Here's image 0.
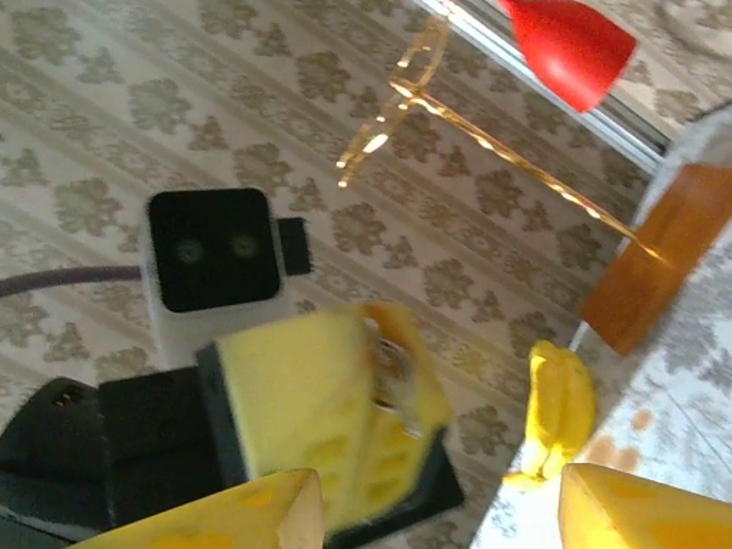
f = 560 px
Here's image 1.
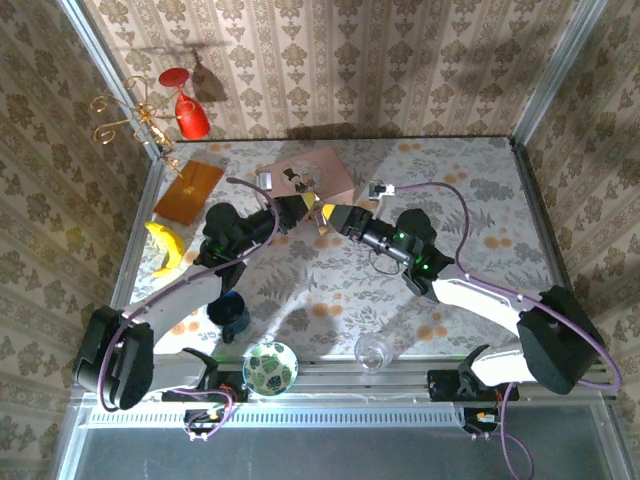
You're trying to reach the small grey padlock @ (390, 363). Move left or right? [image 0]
left
